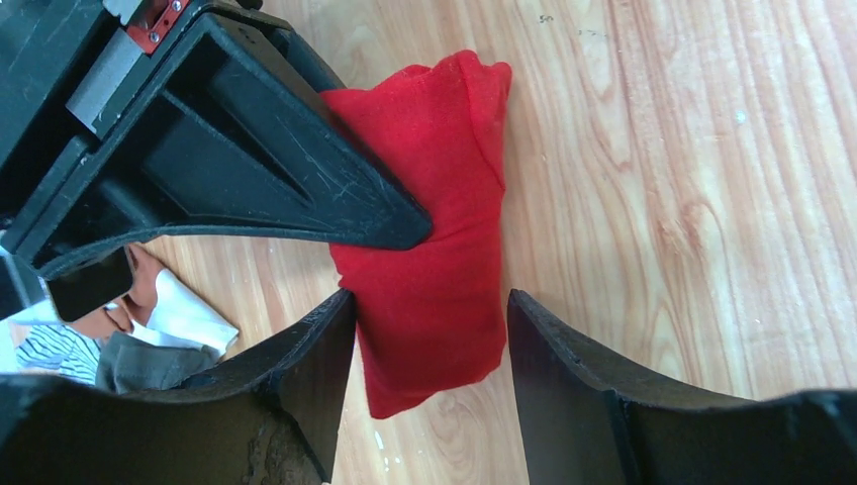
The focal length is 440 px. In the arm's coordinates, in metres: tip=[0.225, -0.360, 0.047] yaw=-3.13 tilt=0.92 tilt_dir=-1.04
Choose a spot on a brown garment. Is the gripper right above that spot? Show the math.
Brown garment: at (134, 305)
Spot straight below the gripper: (432, 297)
Gap right in the image ≈ -0.249 m
Gap up in the image ≈ -0.044 m
Image right, in the arm's axes = (cos(yaw), sin(yaw)) = (cos(-3.13), sin(-3.13)) = (-1.000, -0.012)
Image up, in the arm's axes = (-sin(yaw), cos(yaw)) = (0.012, -1.000)
Move = gap right * image right + gap up * image up = -0.249 * (-1.000, -0.012) + (-0.044) * (0.012, -1.000) = (0.248, 0.047) m
New position = tip + move = (0.225, -0.360) + (0.248, 0.047) = (0.473, -0.313) m
Length of the move = sqrt(0.248^2 + 0.047^2) = 0.252 m
Lined up (within 0.02 m)? 0.252 >= 0.02, so no
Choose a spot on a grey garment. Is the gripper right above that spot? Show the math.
Grey garment: at (140, 366)
Spot straight below the gripper: (432, 297)
Gap right in the image ≈ -0.190 m
Gap up in the image ≈ -0.066 m
Image right, in the arm's axes = (cos(yaw), sin(yaw)) = (cos(-3.13), sin(-3.13)) = (-1.000, -0.012)
Image up, in the arm's axes = (-sin(yaw), cos(yaw)) = (0.012, -1.000)
Move = gap right * image right + gap up * image up = -0.190 * (-1.000, -0.012) + (-0.066) * (0.012, -1.000) = (0.189, 0.068) m
New position = tip + move = (0.225, -0.360) + (0.189, 0.068) = (0.414, -0.292) m
Length of the move = sqrt(0.189^2 + 0.068^2) = 0.201 m
Lined up (within 0.02 m)? 0.201 >= 0.02, so no
